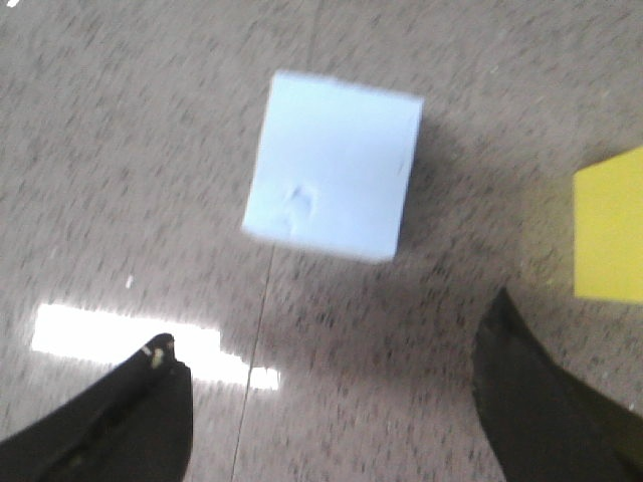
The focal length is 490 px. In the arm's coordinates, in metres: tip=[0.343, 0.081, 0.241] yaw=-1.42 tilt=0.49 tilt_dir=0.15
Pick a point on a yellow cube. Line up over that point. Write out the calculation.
Yellow cube: at (608, 188)
Going straight down, the gripper lands at: (329, 329)
Gap right in the image ≈ 0.126 m
Gap up in the image ≈ 0.062 m
Image right, in the arm's axes = (cos(yaw), sin(yaw)) = (cos(-1.42), sin(-1.42)) = (0.150, -0.989)
Image up, in the arm's axes = (-sin(yaw), cos(yaw)) = (0.989, 0.150)
Move = gap right * image right + gap up * image up = 0.126 * (0.150, -0.989) + 0.062 * (0.989, 0.150) = (0.080, -0.115) m
Goal = tip + move = (0.343, 0.081) + (0.080, -0.115) = (0.423, -0.034) m
Length of the move = sqrt(0.080^2 + (-0.115)^2) = 0.140 m
Already lined up (within 0.02 m)? 0.140 >= 0.02, so no
